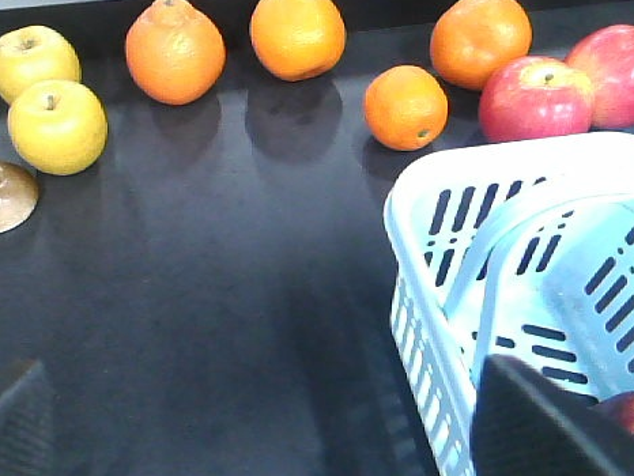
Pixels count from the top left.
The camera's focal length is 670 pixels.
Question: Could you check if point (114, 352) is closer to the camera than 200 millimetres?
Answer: no

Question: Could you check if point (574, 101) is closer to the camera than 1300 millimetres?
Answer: yes

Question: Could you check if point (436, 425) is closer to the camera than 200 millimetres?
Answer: no

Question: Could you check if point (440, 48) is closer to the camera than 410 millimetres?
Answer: no

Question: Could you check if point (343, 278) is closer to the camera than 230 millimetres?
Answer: no

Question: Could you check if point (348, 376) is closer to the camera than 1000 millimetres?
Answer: yes

